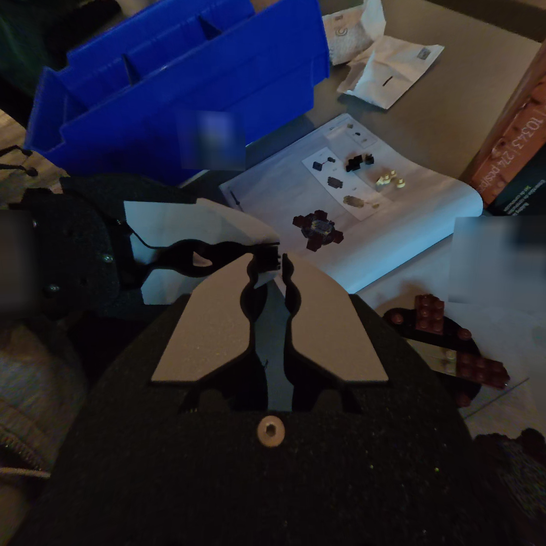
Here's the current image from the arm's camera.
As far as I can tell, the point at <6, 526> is 12 cm from the camera.
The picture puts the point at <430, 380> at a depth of 6 cm.
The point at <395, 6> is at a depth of 34 cm.
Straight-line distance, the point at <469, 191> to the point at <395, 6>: 37 cm.
